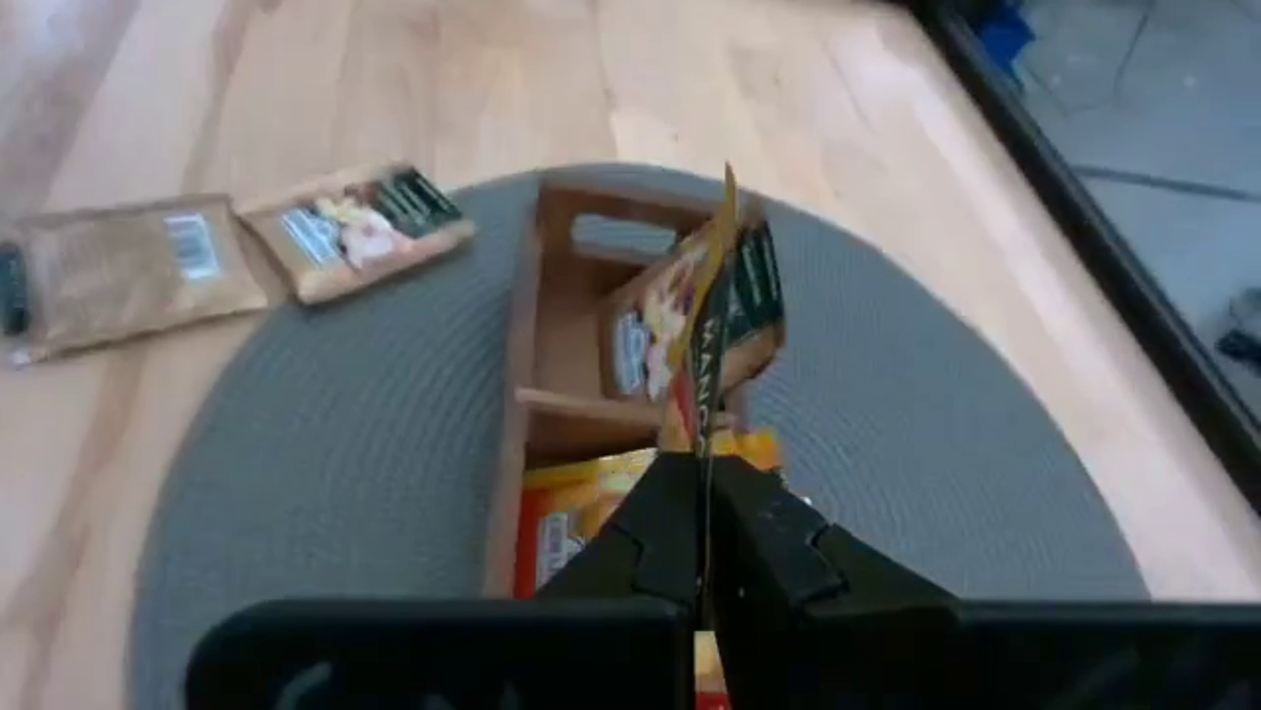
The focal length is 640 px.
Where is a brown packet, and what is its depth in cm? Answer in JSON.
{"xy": [357, 225], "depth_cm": 26.6}
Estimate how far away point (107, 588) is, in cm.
17.8
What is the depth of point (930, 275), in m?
0.35
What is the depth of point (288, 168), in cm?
27.9
